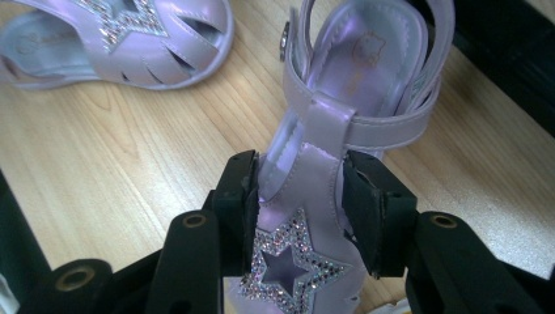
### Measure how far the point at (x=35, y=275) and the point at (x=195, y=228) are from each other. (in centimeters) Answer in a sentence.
The direct distance between the point at (x=35, y=275) and the point at (x=195, y=228) works out to 21.2 cm.

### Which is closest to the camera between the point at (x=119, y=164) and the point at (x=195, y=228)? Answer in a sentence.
Of the point at (x=119, y=164) and the point at (x=195, y=228), nearest the camera position is the point at (x=195, y=228).

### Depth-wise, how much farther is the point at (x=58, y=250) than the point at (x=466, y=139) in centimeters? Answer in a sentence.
Relative to the point at (x=466, y=139), the point at (x=58, y=250) is further back by 5.3 cm.

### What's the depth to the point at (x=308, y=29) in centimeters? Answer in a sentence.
The point at (x=308, y=29) is at a depth of 9.8 cm.

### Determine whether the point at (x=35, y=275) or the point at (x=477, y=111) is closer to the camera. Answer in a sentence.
Looking at the point at (x=35, y=275) and the point at (x=477, y=111), the camera sits closer to the point at (x=477, y=111).

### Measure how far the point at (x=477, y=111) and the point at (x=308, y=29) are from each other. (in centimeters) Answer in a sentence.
A string stretched from the point at (x=477, y=111) to the point at (x=308, y=29) would measure 10.1 cm.

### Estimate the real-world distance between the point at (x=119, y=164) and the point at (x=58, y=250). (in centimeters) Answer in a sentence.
The distance from the point at (x=119, y=164) to the point at (x=58, y=250) is 7.6 cm.

